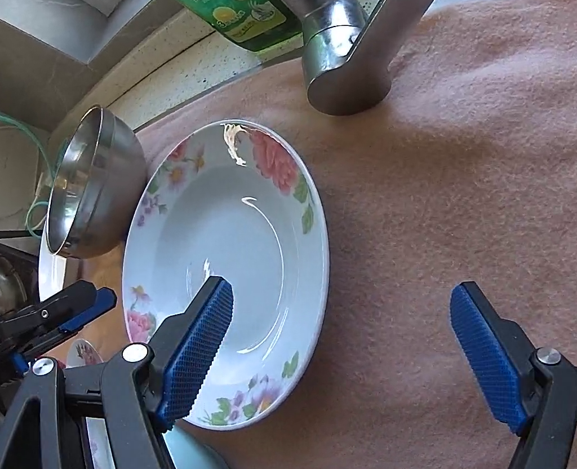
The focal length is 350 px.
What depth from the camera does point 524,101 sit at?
0.12 metres

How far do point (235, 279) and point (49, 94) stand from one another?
0.62 meters

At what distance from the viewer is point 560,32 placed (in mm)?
109

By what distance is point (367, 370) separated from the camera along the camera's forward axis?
155 millimetres

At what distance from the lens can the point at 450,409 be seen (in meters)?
0.13

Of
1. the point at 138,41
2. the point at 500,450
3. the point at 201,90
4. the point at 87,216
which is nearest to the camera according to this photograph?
the point at 500,450

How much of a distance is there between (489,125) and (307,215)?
93mm

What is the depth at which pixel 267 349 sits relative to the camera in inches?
7.02

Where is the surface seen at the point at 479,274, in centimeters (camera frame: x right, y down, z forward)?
(7.9, 1.9, 13.0)

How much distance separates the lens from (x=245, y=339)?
0.20 m

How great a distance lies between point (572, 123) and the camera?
10.7cm

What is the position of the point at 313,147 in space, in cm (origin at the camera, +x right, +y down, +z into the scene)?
(1.4, -4.9, 19.1)

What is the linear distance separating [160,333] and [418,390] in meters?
0.11

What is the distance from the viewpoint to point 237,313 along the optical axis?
0.682 ft

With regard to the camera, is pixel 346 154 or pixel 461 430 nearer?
pixel 461 430

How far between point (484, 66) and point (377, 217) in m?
0.09

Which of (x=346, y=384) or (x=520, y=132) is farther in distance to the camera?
(x=346, y=384)

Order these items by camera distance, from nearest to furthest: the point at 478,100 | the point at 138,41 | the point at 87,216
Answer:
the point at 478,100 → the point at 87,216 → the point at 138,41

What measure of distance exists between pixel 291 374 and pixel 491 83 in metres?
0.16

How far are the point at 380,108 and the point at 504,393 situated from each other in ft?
0.48

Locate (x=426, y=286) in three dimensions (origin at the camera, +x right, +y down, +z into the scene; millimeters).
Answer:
(60, 24, 144)

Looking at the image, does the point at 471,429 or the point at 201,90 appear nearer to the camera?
the point at 471,429

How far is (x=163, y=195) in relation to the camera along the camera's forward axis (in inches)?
9.50
